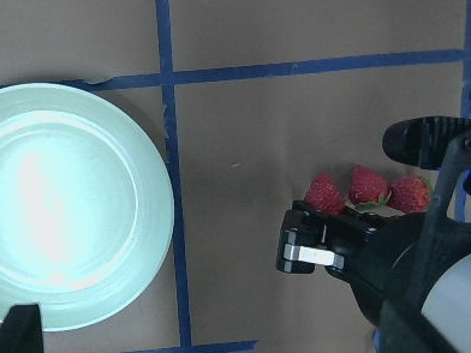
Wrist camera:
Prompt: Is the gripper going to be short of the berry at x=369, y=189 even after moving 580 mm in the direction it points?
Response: Nope

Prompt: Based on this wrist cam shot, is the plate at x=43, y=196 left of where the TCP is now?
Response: Yep

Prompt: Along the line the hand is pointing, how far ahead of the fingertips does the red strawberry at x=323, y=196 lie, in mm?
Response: 282

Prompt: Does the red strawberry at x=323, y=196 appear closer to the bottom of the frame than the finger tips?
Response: Nope

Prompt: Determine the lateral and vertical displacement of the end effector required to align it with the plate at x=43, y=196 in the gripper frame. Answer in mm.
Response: 118 left, 32 down

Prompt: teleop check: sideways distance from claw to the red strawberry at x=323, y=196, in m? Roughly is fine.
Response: 0.10 right

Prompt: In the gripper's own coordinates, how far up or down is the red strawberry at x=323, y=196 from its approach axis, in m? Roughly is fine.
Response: 0.03 down

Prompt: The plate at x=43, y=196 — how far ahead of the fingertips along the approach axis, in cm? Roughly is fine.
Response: 28

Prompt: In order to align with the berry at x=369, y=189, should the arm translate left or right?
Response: right

